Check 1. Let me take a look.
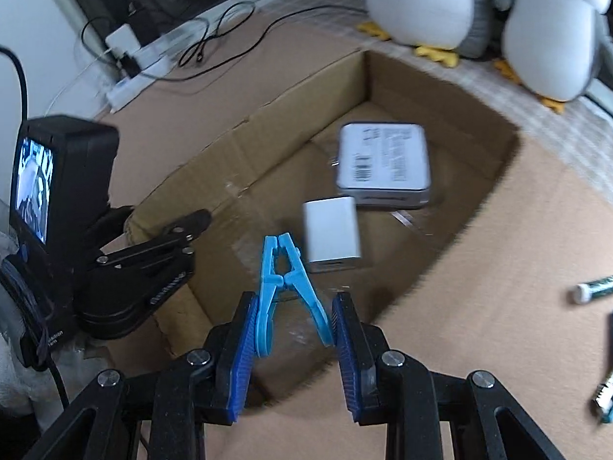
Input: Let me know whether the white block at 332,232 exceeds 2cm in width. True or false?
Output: True.
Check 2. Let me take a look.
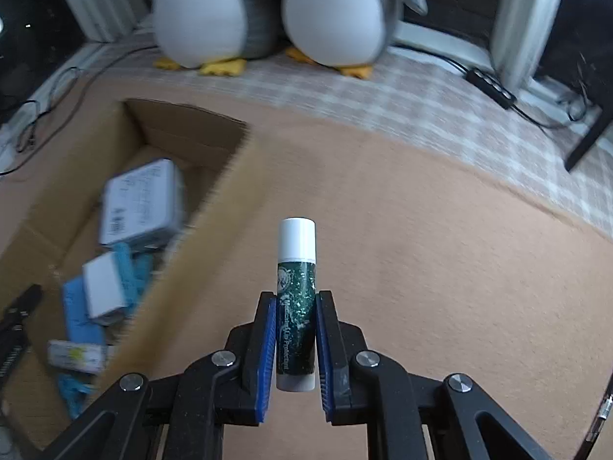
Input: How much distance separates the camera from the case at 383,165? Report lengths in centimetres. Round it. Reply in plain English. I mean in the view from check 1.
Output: The distance between the camera and the case at 383,165 comes out to 21cm.
